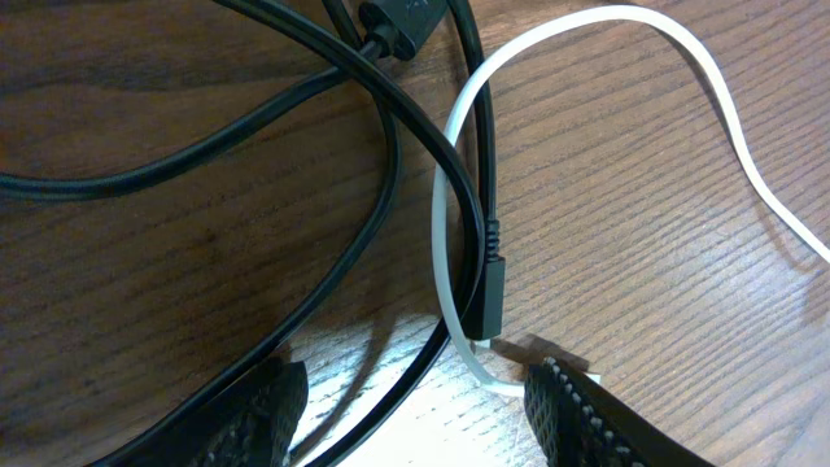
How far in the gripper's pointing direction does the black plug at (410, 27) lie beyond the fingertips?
1.3 inches
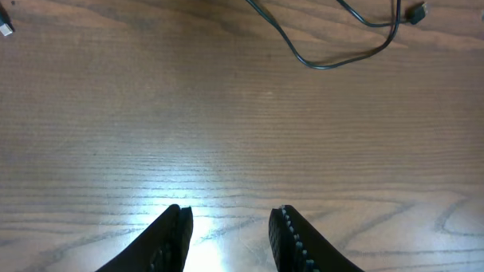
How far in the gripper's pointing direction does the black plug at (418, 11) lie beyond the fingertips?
9.0 inches
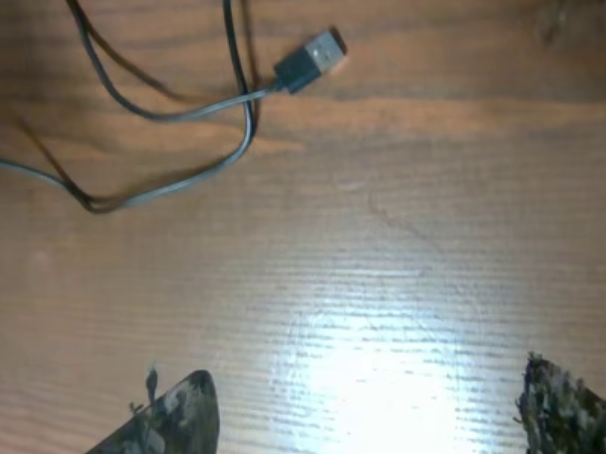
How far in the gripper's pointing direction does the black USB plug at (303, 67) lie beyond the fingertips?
6.0 inches
